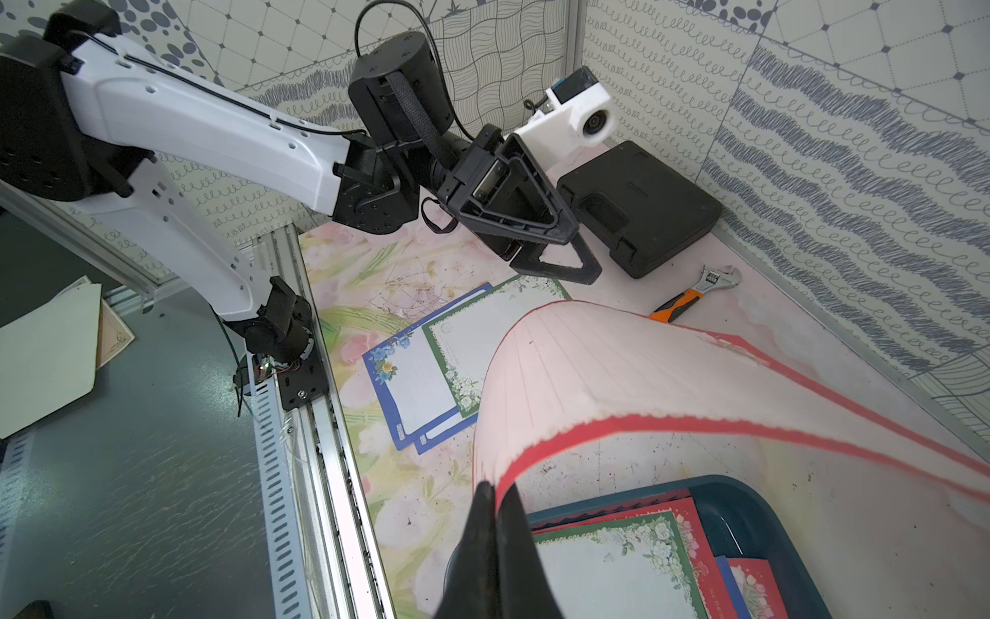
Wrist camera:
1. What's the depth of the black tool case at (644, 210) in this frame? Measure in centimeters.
59.5 cm
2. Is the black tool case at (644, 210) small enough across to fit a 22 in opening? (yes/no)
yes
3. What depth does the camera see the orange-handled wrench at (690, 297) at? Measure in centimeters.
55.7 cm
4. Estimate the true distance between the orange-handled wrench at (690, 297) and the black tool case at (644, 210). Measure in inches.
6.1 in
